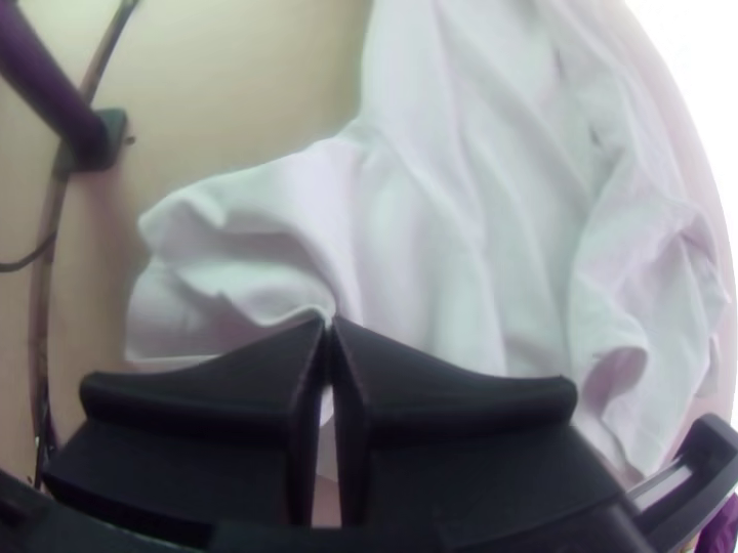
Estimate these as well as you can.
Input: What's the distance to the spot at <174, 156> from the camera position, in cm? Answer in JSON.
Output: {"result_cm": 17.6}
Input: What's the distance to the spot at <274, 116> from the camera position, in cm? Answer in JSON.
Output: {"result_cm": 19.3}
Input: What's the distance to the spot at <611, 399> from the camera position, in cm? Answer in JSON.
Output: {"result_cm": 16.3}
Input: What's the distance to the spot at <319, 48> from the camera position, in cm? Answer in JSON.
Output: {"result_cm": 20.8}
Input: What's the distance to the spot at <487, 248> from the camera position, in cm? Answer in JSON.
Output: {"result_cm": 20.1}
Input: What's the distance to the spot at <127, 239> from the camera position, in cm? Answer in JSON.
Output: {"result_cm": 16.3}
